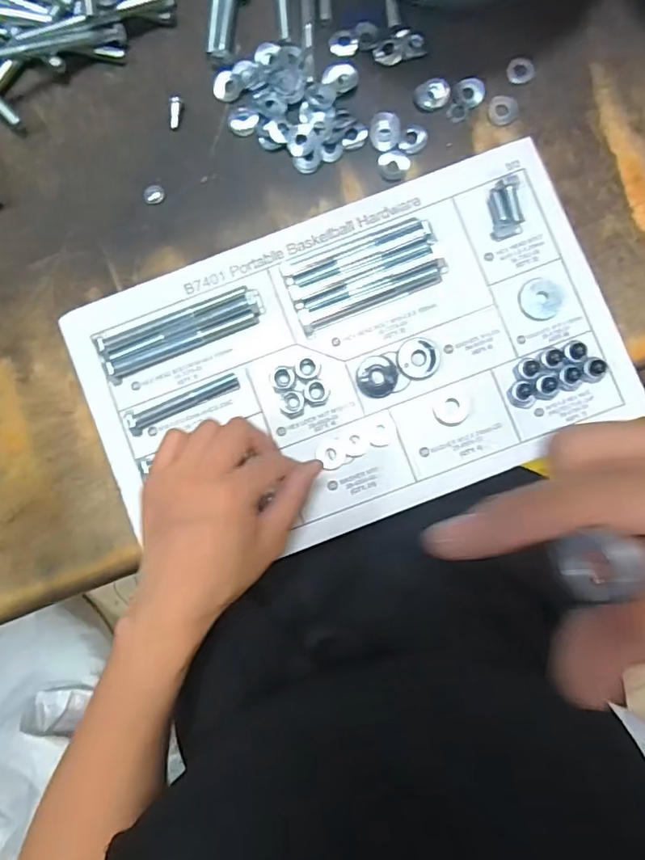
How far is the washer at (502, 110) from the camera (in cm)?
39.0
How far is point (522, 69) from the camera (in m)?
0.390
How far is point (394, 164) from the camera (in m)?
0.390
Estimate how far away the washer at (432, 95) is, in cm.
39.6
